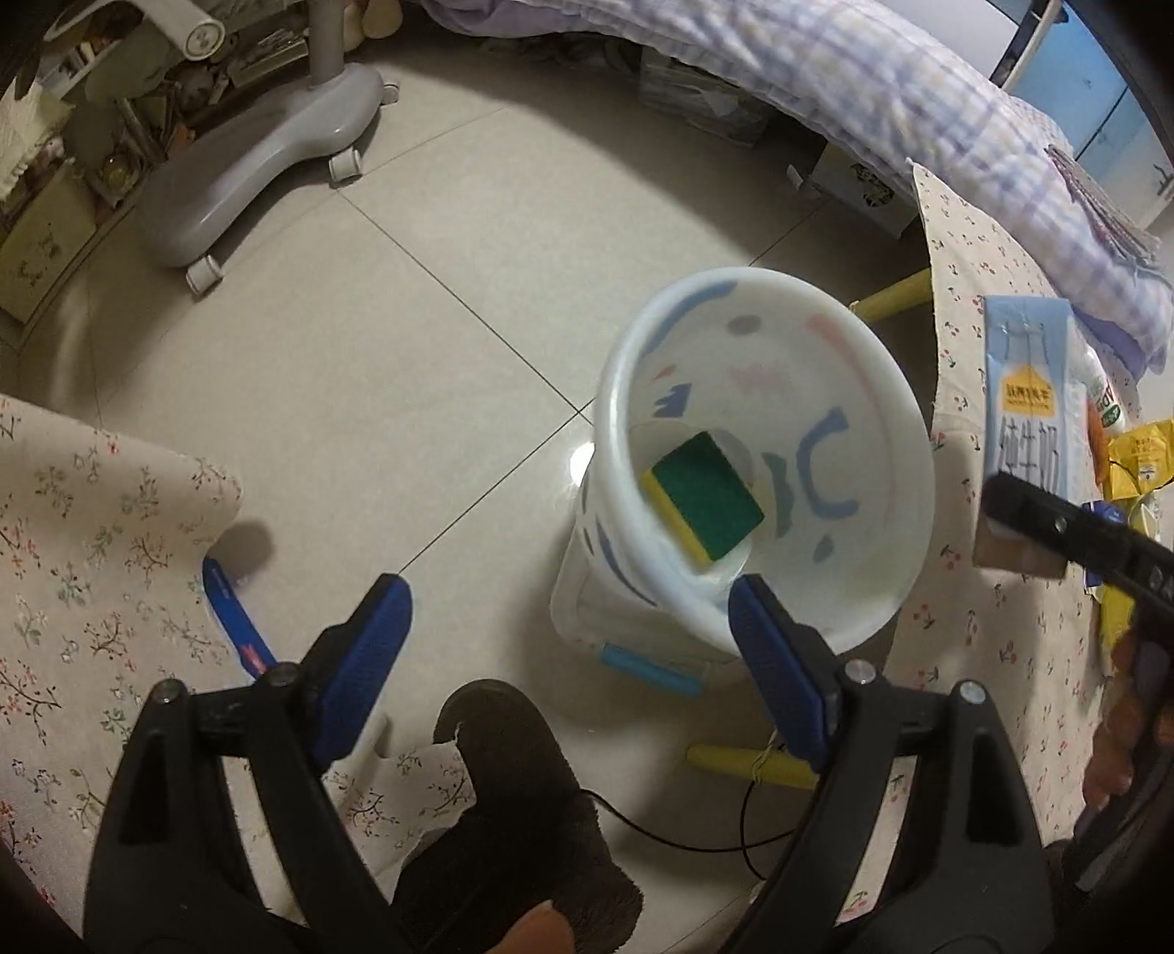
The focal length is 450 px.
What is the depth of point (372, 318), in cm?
52.7
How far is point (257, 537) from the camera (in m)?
0.436
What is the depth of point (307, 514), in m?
0.449
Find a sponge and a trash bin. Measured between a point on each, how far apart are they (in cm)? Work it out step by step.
Sponge: at (701, 496), depth ~ 32.5 cm
Trash bin: at (764, 456), depth ~ 32.7 cm
Difference across the image ~ 6.0 cm
Depth difference = 32.7 - 32.5 = 0.2 cm
Total distance = sqrt(difference across the image**2 + depth difference**2) = sqrt(6.0**2 + 0.2**2) = 6.0 cm
